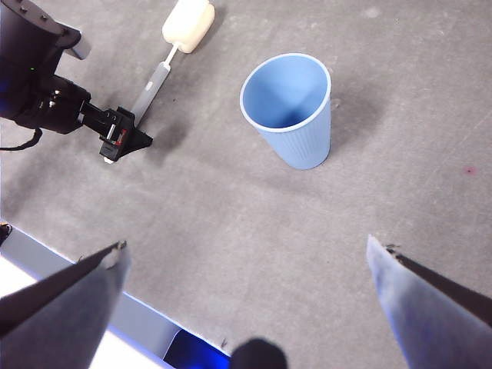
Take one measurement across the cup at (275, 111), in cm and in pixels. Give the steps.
Actual size ≈ 7.8 cm
Edge pixels: (241, 111), (330, 111)
Size in the image = 330 - 241 = 89 px
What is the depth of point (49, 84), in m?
0.355
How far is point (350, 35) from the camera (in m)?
0.441
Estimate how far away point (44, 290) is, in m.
0.089
